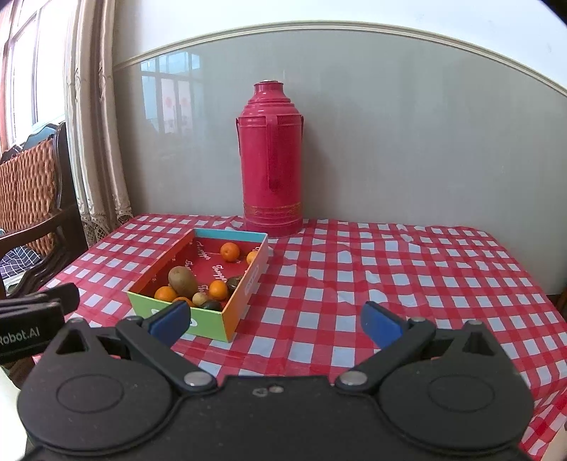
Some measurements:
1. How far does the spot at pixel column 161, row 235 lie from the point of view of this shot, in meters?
Somewhere near 0.653m.
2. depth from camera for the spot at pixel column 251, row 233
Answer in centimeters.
Its depth is about 52.2cm.
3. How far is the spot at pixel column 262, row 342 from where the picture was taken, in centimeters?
Roughly 34.3cm.
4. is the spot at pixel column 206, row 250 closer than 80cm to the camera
Yes.
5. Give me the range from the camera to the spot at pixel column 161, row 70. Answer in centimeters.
I'd say 63.6cm.
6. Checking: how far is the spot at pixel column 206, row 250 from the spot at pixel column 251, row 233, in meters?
Around 0.119m.
